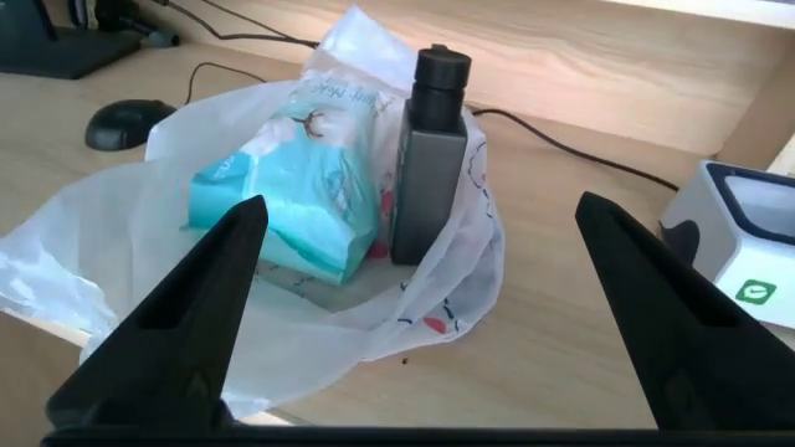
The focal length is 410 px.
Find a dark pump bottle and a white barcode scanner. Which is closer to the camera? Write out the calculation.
Dark pump bottle: at (430, 154), depth ≈ 22.6 cm
White barcode scanner: at (735, 261), depth ≈ 26.7 cm
Compare the depths: 22.6 < 26.7
Closer to the camera: dark pump bottle
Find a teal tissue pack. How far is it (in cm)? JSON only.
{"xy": [292, 198], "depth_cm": 22.4}
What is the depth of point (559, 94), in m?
0.56
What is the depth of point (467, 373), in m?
0.23
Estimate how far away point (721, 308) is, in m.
0.08
